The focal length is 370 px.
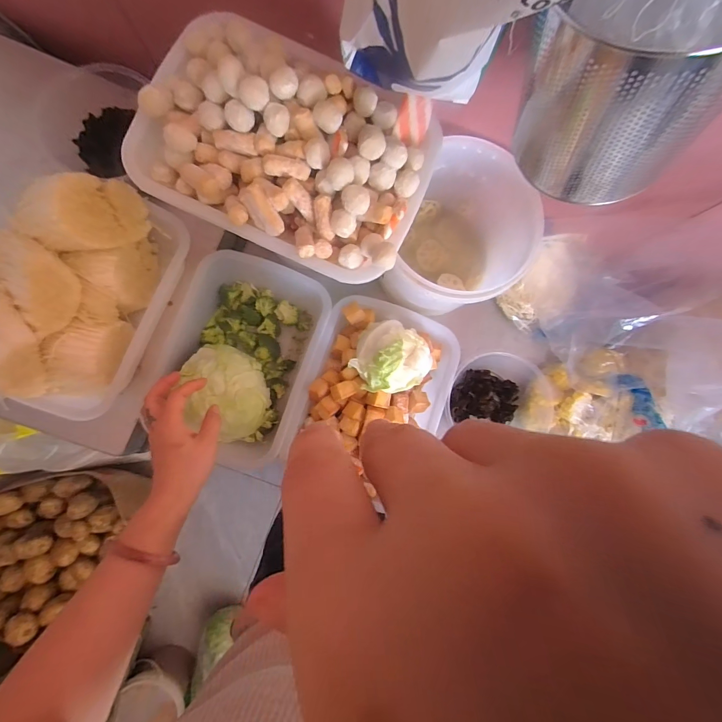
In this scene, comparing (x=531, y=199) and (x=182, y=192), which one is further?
(x=531, y=199)

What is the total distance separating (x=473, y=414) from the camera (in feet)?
2.050

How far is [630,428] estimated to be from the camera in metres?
0.562

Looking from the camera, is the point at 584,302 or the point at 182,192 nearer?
the point at 182,192

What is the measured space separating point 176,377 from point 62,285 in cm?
16.2

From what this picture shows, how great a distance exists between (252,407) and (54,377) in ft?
0.798

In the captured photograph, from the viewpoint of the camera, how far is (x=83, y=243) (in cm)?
42.6

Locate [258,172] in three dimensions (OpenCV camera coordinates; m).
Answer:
(-0.100, -0.183, 0.356)

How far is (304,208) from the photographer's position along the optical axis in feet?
1.193

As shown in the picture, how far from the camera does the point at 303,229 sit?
0.372 m

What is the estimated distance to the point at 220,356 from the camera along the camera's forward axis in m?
0.540

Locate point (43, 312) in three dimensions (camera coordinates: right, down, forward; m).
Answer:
(-0.365, -0.056, 0.421)

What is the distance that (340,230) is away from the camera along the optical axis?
35.7cm

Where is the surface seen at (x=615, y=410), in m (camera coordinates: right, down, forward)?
(0.397, 0.078, 0.572)

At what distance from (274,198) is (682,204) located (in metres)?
0.530

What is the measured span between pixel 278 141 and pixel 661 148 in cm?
32.9

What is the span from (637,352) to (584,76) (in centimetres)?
51.1

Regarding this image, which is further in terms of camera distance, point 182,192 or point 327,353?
point 327,353

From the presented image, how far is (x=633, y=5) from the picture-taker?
7.54 inches

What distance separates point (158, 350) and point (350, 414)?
304mm

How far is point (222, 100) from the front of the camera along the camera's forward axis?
336 millimetres

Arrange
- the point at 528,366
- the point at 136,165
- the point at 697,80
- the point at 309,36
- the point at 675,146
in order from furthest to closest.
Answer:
the point at 528,366
the point at 309,36
the point at 136,165
the point at 675,146
the point at 697,80

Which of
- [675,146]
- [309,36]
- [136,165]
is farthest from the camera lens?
[309,36]
